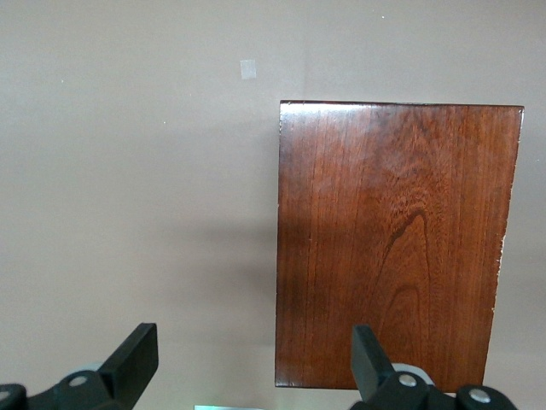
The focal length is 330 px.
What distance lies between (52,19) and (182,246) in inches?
16.91

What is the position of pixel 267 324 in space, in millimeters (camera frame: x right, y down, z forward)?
(-15, 217, 620)

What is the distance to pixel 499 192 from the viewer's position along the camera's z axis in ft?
1.18

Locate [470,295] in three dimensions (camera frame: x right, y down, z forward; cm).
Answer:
(22.7, 10.0, 38.1)

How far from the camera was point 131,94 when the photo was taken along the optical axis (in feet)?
1.82

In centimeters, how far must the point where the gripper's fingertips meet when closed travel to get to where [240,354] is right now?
52.0

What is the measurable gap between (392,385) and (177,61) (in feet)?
1.86

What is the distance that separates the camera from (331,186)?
36.2 cm

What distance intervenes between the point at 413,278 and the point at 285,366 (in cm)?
18.6

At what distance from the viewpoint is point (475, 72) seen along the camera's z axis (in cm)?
53.3

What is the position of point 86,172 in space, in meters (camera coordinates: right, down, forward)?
(-0.334, -0.065, 0.580)

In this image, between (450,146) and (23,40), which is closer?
(450,146)

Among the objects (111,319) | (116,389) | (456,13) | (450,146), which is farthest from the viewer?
(111,319)

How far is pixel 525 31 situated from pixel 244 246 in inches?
22.66

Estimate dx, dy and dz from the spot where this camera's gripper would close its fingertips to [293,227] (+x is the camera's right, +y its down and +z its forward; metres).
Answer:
(0.031, -0.041, 0.207)

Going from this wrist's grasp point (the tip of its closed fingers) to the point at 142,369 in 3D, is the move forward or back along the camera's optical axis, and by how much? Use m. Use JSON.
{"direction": "back", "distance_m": 0.029}

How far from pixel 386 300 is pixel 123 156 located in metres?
0.48

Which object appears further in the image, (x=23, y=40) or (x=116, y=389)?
(x=23, y=40)

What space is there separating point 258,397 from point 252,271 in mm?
264

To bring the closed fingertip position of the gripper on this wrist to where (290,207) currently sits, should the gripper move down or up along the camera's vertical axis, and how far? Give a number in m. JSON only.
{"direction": "up", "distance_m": 0.063}

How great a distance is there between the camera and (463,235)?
36.9cm

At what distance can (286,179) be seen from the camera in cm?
36.2

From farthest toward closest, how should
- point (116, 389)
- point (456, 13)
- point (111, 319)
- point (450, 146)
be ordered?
point (111, 319)
point (456, 13)
point (450, 146)
point (116, 389)

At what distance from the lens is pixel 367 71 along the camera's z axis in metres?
0.54

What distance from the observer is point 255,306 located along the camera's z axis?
615 mm

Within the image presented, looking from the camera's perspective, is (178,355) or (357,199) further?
(178,355)

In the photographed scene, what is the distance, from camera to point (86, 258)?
0.61m
